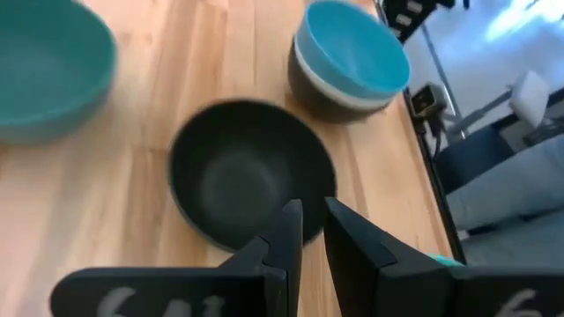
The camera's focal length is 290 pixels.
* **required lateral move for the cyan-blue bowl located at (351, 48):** right
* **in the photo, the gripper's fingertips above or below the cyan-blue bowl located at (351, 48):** below
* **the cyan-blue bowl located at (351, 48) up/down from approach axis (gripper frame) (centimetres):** up: 6.8
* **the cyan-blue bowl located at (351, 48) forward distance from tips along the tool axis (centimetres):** 33.0
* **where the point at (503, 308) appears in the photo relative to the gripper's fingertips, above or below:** below
